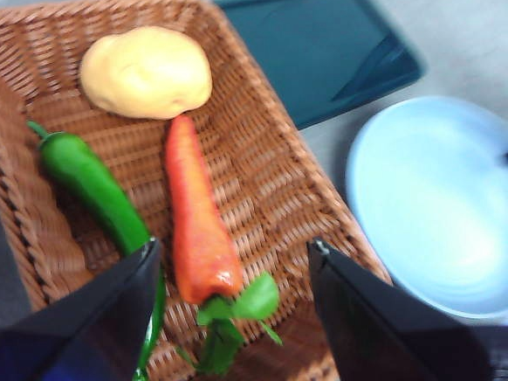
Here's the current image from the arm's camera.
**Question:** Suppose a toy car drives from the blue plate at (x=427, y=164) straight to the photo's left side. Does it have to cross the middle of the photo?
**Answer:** yes

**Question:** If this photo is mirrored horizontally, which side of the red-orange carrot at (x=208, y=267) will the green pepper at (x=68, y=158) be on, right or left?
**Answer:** right

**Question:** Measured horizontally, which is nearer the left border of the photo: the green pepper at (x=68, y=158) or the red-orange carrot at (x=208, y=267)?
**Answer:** the green pepper

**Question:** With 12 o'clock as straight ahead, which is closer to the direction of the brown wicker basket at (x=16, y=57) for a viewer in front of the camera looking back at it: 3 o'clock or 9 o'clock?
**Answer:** 3 o'clock

